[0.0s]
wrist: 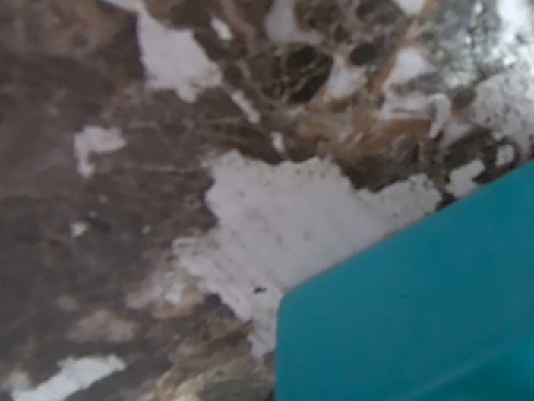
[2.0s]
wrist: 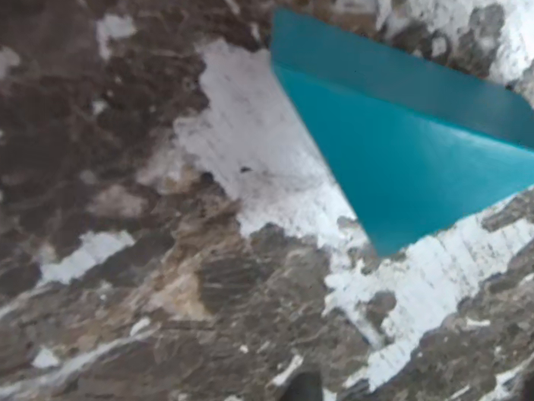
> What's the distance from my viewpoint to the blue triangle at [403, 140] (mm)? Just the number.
82
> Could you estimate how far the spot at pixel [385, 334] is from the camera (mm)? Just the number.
149
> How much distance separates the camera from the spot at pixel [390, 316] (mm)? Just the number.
145
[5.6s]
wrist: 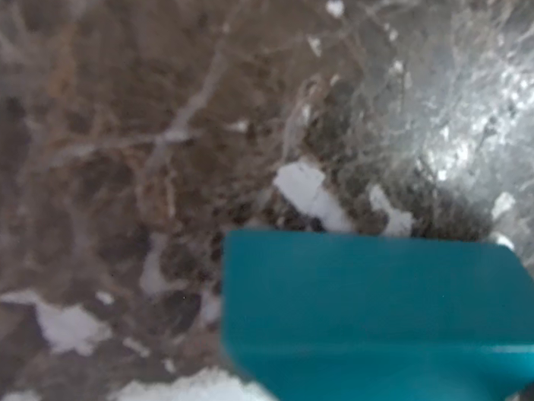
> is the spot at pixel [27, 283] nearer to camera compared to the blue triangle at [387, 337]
No.
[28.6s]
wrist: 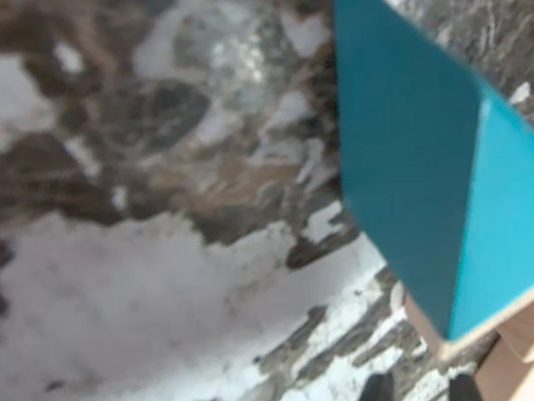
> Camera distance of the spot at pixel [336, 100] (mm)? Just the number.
75
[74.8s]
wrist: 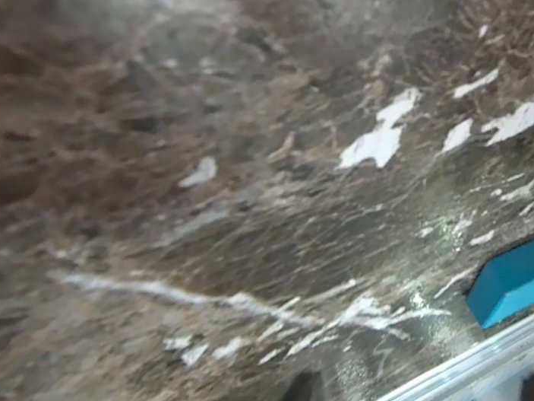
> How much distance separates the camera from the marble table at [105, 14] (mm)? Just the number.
67
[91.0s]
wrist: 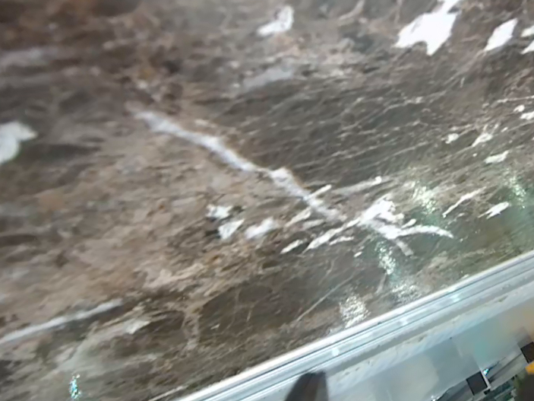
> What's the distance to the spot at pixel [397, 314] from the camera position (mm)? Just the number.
304
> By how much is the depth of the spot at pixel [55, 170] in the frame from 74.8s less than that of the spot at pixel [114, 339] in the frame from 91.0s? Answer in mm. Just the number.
96
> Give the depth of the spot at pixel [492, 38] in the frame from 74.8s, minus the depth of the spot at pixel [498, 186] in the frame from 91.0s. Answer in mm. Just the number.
-108
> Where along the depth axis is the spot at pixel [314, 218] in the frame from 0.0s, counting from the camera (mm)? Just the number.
91
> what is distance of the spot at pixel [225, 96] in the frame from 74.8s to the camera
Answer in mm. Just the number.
83
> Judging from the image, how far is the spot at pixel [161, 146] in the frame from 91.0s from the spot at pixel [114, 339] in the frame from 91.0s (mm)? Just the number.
88
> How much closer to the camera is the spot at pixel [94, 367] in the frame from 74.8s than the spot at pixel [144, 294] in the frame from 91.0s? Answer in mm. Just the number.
28
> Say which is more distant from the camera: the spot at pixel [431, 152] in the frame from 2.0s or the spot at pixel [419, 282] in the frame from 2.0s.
spot at pixel [419, 282] in the frame from 2.0s
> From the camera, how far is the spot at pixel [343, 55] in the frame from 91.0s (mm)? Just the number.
103
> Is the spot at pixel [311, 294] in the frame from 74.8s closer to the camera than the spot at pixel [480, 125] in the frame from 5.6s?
No.
